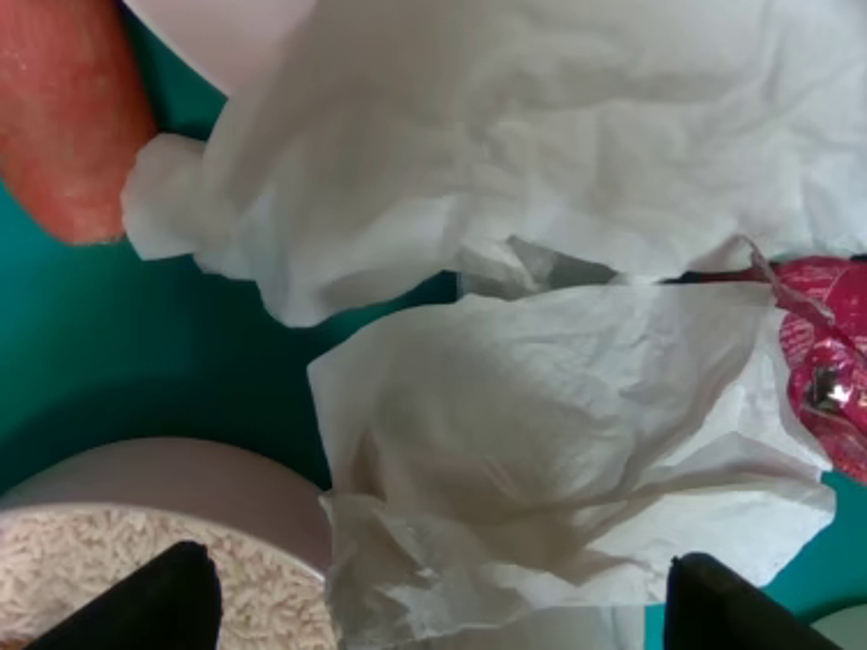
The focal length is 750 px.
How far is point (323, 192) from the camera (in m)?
0.114
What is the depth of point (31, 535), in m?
0.169
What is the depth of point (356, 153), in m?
0.111
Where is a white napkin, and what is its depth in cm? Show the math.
Position in the image: (568, 443)
Edges: (334, 528), (818, 486)
Span in the image = √((818 - 334)² + (528 - 486)²) = 486 px
Real span ≈ 8.0 cm
Depth = focal length · real span / span in the image = 750 · 8.0 / 486 = 12.3 cm
